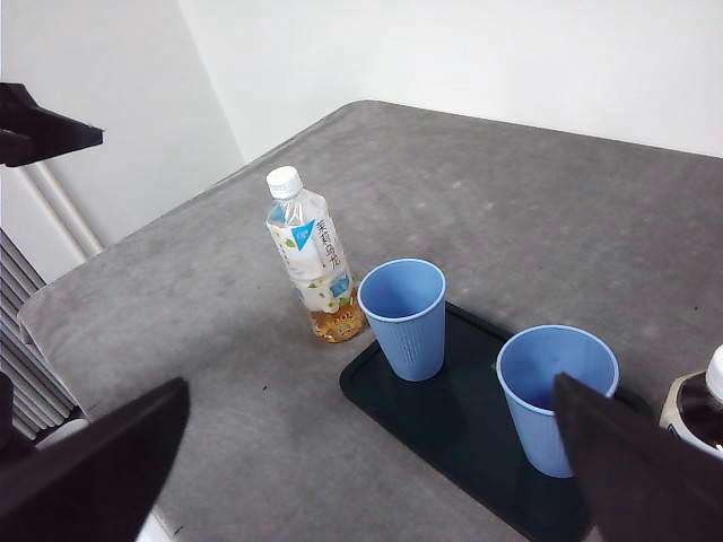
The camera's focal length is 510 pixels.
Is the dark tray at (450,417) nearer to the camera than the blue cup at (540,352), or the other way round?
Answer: I'd say the blue cup.
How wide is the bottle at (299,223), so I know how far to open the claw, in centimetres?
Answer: 5.8cm
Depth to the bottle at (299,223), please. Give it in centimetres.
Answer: Close to 47.2cm.
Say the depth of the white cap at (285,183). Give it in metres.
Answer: The depth is 0.463m.
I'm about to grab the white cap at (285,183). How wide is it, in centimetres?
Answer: Something like 2.9cm.
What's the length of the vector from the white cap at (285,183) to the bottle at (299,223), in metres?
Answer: I get 0.038m.
